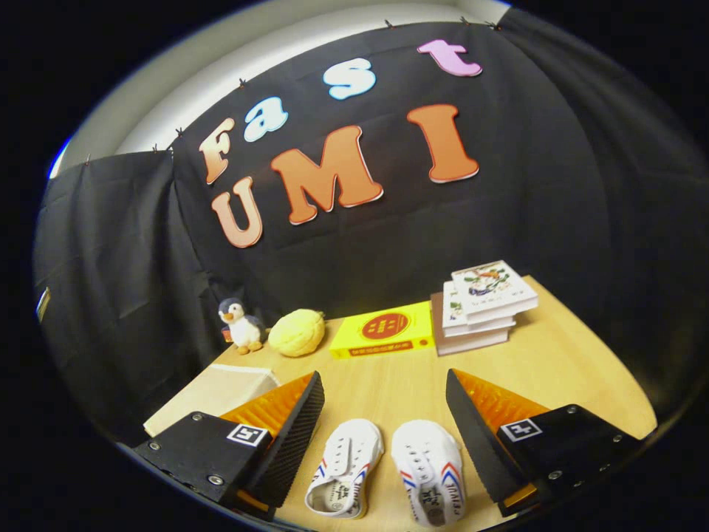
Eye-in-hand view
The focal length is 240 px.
What distance is the point at (235,157) from the camera at? Approximately 871 millimetres.
Can you tell how far the point at (337,366) is from the camera? Approximately 540 millimetres.
For the point at (574,349) and the point at (471,168), which is farther from the camera? The point at (471,168).
